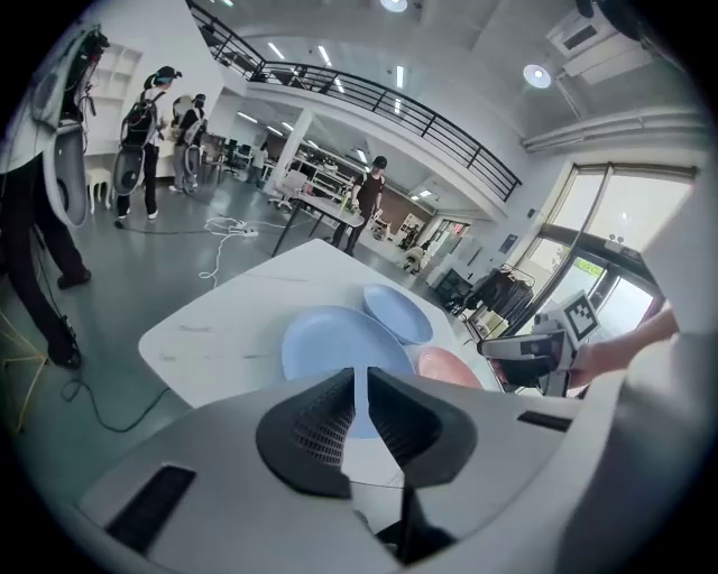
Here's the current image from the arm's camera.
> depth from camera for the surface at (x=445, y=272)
Along the camera's viewing axis, the surface at (x=445, y=272) is 4.13 meters out.
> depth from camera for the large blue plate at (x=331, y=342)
Along the camera's viewing axis, the large blue plate at (x=331, y=342) is 0.32 meters out.
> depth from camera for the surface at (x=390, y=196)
Along the camera's viewing axis, the surface at (x=390, y=196) is 5.28 meters out.
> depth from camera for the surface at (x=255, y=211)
Along the camera's viewing axis, the surface at (x=255, y=211) is 2.60 meters out.
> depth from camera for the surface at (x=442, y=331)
Along the camera's viewing axis, the surface at (x=442, y=331) is 0.62 meters out.
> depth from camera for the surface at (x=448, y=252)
Along the camera's viewing axis, the surface at (x=448, y=252) is 4.52 meters out.
